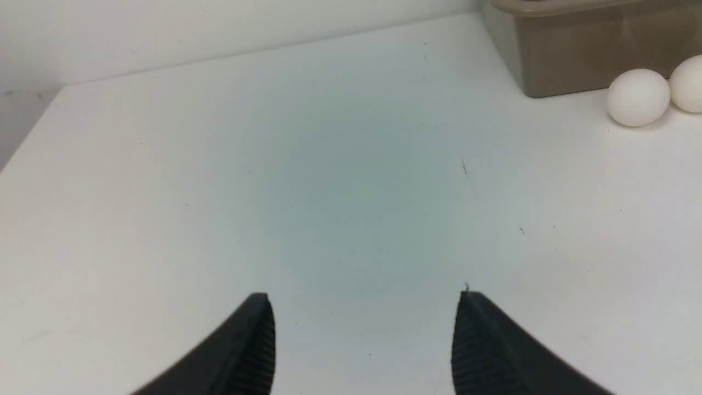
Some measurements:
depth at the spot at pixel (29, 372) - 28 cm
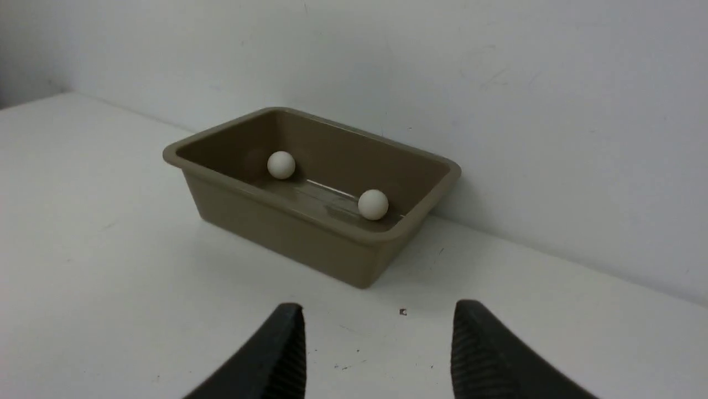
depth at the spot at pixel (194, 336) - 47 cm
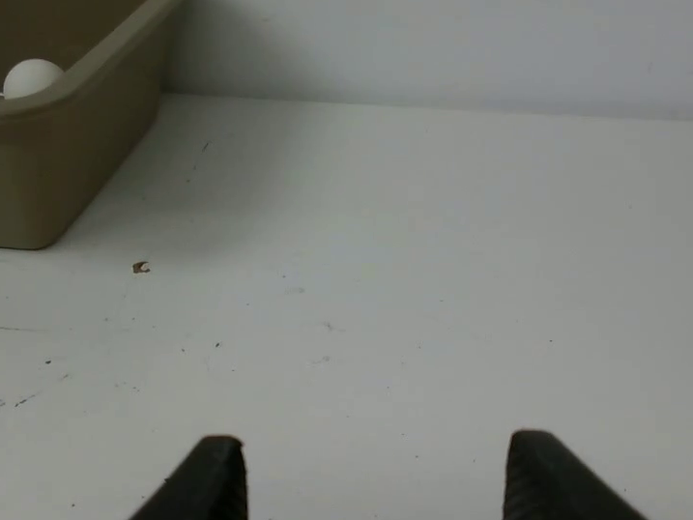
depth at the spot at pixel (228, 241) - 45 cm
